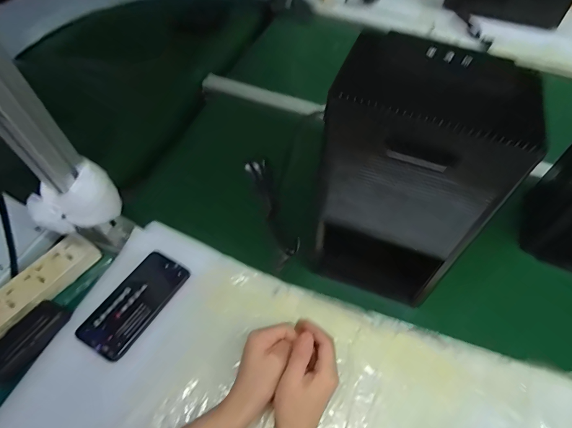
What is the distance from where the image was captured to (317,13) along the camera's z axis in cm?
111.5

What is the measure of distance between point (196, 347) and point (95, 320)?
14.8cm

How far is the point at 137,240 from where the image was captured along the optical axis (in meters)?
0.595

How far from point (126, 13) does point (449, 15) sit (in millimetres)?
978

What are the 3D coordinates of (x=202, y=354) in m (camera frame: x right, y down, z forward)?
(-0.115, 0.197, 0.509)

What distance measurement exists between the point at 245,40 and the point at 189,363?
2.861ft

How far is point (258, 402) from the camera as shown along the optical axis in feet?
1.362

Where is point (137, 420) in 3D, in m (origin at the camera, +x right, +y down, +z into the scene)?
(-0.183, 0.259, 0.461)

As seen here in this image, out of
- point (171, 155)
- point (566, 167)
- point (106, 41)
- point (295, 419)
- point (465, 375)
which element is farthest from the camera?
point (106, 41)

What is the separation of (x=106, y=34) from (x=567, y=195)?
1.196 m

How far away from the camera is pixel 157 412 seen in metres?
0.467

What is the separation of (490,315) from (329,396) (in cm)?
42.0

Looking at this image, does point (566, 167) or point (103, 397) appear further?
point (566, 167)

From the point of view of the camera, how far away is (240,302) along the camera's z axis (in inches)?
21.41

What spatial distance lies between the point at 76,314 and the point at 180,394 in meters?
0.195

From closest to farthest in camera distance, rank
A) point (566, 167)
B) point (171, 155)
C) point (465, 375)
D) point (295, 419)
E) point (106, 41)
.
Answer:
point (295, 419)
point (465, 375)
point (566, 167)
point (171, 155)
point (106, 41)

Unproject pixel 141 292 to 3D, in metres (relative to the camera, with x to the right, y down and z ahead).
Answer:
(-0.212, 0.118, 0.549)

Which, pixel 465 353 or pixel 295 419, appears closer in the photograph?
pixel 295 419

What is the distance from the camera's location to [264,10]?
1.045m

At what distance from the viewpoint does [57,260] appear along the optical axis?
0.581 m

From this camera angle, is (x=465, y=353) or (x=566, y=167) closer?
(x=465, y=353)

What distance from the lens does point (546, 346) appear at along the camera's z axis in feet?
1.852

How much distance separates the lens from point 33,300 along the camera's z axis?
541mm
